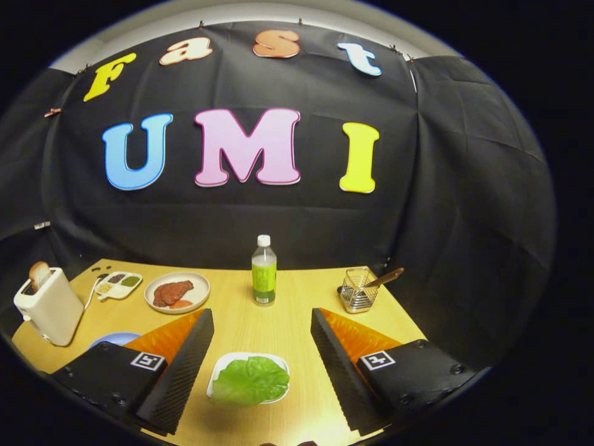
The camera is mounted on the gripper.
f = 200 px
Point to a blue plate. (Use "skip" if it's out of view.)
Answer: (115, 338)
